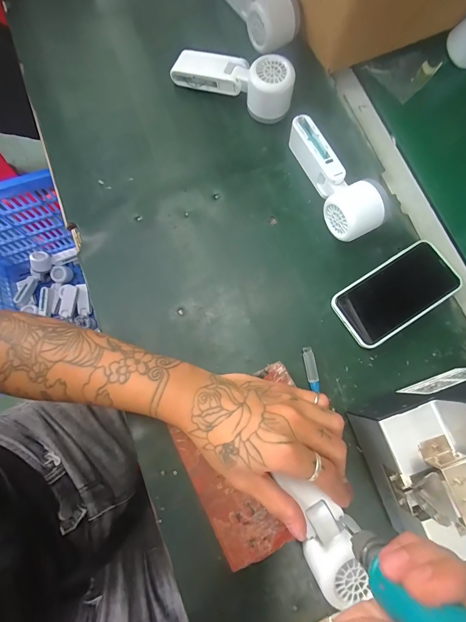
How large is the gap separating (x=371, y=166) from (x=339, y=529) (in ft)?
1.359

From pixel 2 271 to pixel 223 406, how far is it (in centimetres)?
112.2

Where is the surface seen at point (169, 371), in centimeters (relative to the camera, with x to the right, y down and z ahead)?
(-5.7, 5.4, 28.2)

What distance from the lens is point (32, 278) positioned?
1063mm

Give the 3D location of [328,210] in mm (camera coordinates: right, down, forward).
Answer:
(114, -120, 375)

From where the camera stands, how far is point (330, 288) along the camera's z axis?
1.259 feet

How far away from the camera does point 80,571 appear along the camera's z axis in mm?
372

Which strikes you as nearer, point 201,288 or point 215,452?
point 215,452

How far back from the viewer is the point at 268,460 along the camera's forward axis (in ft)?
0.767

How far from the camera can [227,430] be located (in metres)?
0.249

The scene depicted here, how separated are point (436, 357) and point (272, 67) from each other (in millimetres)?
400

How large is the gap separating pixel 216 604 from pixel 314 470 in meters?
0.199

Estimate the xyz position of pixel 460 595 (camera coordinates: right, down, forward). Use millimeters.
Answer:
(107, 134, 148)

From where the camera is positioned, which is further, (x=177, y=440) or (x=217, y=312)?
(x=217, y=312)

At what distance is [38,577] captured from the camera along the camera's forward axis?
0.321m

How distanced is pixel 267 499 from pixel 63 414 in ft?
1.179

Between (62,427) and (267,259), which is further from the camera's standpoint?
(62,427)

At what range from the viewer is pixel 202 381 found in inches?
10.98

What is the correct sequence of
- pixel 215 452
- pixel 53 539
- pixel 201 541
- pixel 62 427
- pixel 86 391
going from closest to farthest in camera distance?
1. pixel 215 452
2. pixel 86 391
3. pixel 201 541
4. pixel 53 539
5. pixel 62 427

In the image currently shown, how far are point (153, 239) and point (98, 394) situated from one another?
19.3 centimetres

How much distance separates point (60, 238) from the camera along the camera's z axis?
1025 millimetres

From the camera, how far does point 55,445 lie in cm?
43.8

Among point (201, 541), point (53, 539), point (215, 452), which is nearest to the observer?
point (215, 452)
